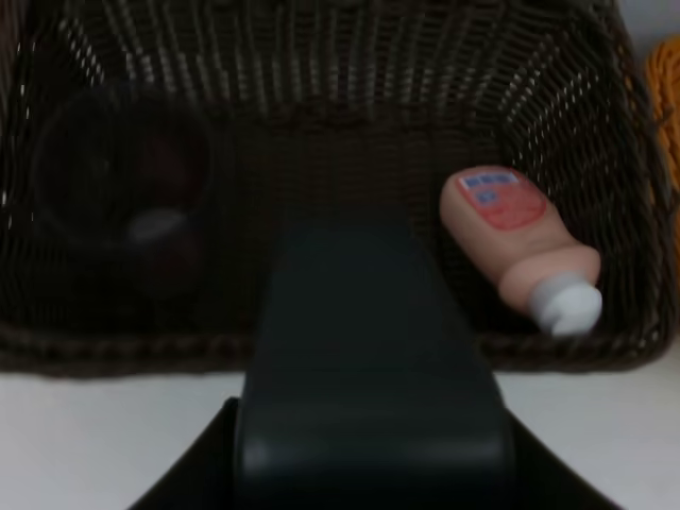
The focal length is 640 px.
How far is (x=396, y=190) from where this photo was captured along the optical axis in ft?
1.27

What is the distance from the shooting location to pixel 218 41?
14.65 inches

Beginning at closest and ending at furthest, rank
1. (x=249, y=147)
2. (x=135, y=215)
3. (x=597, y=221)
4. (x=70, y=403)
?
(x=597, y=221) < (x=70, y=403) < (x=135, y=215) < (x=249, y=147)

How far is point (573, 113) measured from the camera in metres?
0.34

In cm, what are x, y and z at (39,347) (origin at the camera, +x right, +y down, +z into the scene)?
(-11.2, 3.6, 24.3)

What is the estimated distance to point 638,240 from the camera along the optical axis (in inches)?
11.31

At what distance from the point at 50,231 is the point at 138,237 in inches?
1.84

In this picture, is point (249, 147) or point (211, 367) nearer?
point (211, 367)

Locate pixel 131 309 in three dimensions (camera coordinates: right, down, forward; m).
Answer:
(-0.113, 0.031, 0.350)

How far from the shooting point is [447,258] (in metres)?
0.37

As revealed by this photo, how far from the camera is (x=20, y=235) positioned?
0.30 m

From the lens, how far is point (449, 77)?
1.305ft

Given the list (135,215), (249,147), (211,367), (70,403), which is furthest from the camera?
(249,147)

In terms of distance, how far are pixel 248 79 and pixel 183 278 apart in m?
0.13

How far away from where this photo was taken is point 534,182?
14.41 inches

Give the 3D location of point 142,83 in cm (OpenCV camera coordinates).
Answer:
(-11.8, -10.1, 38.9)

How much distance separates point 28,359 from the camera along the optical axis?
9.48 inches

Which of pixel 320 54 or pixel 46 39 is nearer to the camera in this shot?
pixel 46 39

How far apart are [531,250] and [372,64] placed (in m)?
0.16

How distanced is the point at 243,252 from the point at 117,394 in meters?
0.10

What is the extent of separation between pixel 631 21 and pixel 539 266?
256mm

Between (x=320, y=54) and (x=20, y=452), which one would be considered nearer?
(x=20, y=452)

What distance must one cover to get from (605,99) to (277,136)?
18.2cm
